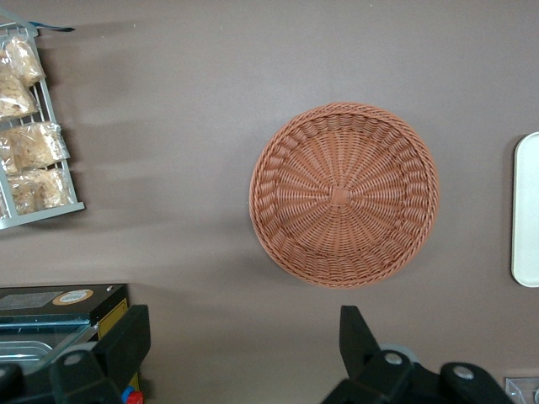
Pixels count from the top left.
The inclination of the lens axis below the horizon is 81 degrees.
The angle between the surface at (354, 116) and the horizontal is 64 degrees.
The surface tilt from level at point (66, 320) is 24 degrees.
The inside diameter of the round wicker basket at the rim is 27.4 centimeters.
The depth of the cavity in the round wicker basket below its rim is 4.5 centimeters.
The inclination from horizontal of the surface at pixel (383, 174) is 0 degrees.
